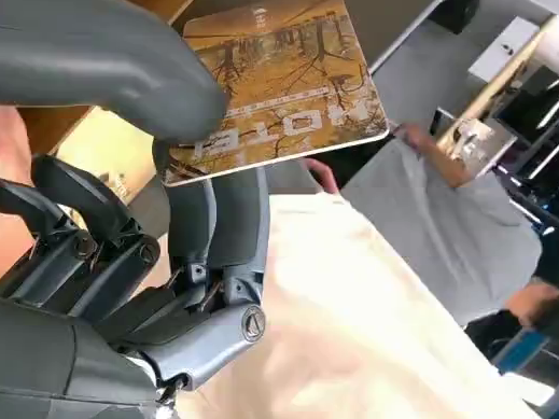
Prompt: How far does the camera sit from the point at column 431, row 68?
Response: Roughly 2.73 meters.

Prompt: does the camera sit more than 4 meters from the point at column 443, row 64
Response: no

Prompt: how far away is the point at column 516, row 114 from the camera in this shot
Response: Maybe 2.97 meters.

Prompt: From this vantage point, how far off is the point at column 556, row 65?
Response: Approximately 2.94 meters.

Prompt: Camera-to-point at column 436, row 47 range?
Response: It's roughly 2.72 meters from the lens.

